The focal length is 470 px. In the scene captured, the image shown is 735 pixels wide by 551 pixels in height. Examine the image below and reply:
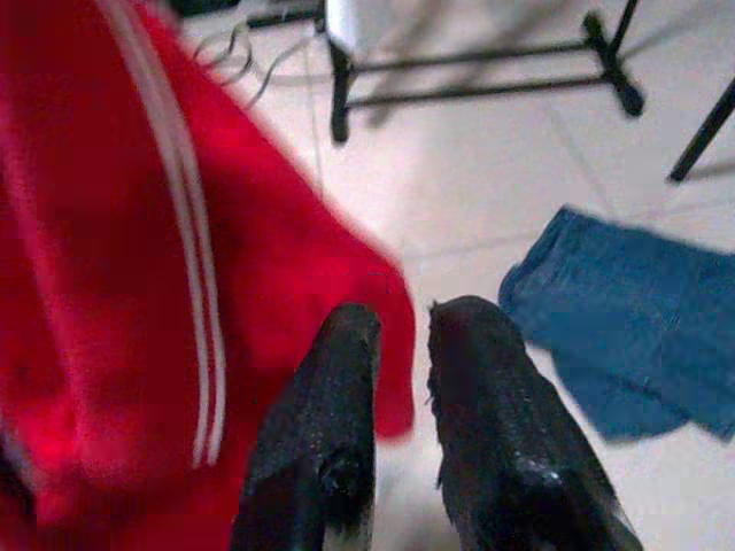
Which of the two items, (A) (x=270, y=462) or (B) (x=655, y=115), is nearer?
(A) (x=270, y=462)

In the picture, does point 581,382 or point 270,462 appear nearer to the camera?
point 270,462

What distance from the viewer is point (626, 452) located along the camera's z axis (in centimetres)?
64.1

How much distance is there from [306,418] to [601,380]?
2.407ft

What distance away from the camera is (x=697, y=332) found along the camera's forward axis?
698 mm

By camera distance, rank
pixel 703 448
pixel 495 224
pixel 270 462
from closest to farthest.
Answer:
pixel 270 462 → pixel 703 448 → pixel 495 224

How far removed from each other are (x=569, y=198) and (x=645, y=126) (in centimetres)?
25.1

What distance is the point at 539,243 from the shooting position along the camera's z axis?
2.705ft

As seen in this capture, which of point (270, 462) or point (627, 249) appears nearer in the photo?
point (270, 462)

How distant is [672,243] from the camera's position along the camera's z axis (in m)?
0.784

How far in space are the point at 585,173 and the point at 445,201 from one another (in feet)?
0.916

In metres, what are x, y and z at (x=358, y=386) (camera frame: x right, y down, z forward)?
(-0.001, 0.017, 0.069)

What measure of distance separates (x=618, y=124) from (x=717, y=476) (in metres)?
0.670

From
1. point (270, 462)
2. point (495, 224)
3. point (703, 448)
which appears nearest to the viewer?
point (270, 462)

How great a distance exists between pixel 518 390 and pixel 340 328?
0.032 metres

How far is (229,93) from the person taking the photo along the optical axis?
4.97 inches

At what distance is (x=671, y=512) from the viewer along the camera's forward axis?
596 mm

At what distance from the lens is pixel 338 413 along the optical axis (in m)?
0.063

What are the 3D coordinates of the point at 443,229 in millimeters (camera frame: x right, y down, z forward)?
(144, -82, 871)

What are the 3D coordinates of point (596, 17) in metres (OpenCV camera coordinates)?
(0.538, -0.600, 1.072)

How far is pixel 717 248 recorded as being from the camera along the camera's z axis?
2.583 ft

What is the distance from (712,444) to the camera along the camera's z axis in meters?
0.630
